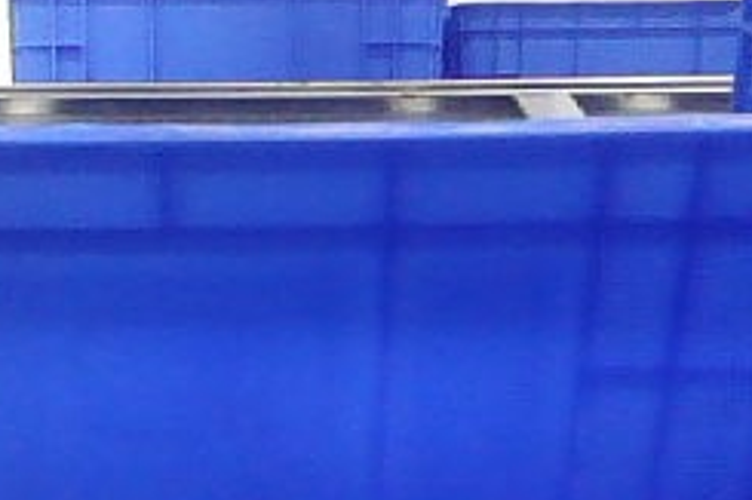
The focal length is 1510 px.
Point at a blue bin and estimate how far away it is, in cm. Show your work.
Position in the image: (121, 19)
Edge pixels: (11, 21), (443, 17)
Size in the image = √((443 - 11)² + (21 - 17)²) = 432 px
True size ≈ 42.9 cm
Distance from the camera = focal length × true size / size in the image = 1510 × 42.9 / 432 = 150.0 cm
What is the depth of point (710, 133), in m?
0.460
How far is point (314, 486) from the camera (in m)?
0.515
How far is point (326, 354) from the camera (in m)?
0.492
